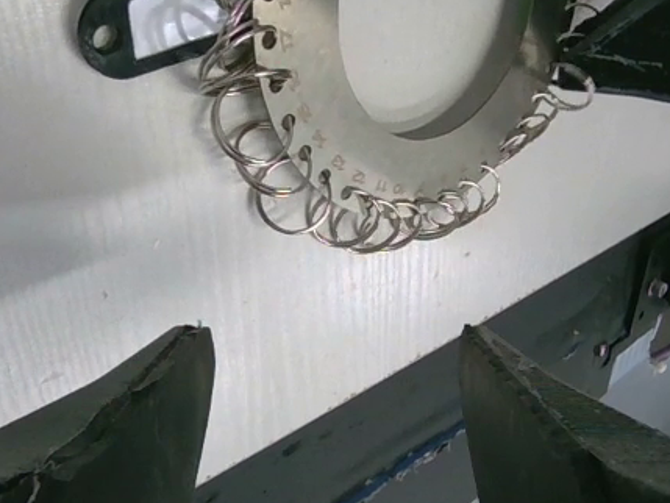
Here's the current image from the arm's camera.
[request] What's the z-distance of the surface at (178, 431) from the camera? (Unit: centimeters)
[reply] 12
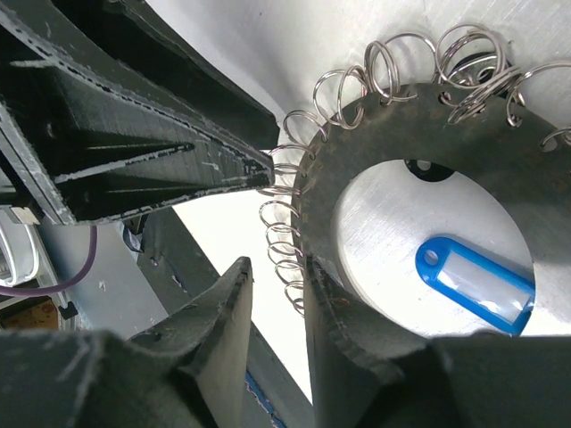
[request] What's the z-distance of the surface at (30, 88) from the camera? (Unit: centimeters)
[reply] 12
